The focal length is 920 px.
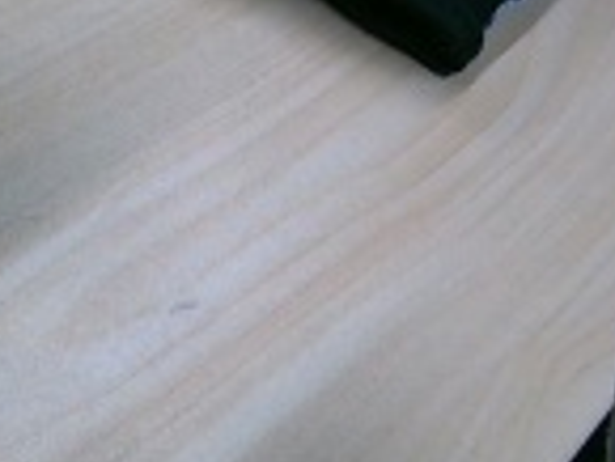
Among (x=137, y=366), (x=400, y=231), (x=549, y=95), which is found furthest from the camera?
(x=549, y=95)

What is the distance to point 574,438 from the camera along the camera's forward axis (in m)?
0.148

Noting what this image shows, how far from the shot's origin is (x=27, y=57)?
0.162 meters

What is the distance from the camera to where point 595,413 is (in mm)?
152

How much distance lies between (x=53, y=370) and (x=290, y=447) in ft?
0.119

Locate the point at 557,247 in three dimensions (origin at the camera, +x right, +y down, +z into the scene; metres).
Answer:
(0.044, 0.003, 0.171)

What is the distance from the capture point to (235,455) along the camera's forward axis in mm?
130

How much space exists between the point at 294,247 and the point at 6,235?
0.153 ft

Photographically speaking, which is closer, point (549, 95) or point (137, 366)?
point (137, 366)

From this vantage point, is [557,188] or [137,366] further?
[557,188]

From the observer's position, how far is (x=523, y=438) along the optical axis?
0.477ft

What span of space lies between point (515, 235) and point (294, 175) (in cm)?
4.1

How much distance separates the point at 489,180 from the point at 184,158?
0.057 m

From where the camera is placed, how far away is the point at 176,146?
16.0cm

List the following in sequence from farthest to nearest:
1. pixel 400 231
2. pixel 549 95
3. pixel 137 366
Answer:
pixel 549 95, pixel 400 231, pixel 137 366

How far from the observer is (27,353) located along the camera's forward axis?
12.9 cm

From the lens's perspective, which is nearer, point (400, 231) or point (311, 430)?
point (311, 430)

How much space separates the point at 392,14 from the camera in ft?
0.600

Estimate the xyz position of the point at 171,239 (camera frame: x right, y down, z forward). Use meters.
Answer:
(-0.022, 0.002, 0.148)

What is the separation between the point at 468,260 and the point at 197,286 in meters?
0.049

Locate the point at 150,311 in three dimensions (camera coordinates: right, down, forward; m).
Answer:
(-0.024, 0.012, 0.139)

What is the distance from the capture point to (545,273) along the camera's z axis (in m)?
0.166

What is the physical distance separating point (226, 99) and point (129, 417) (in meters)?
0.065
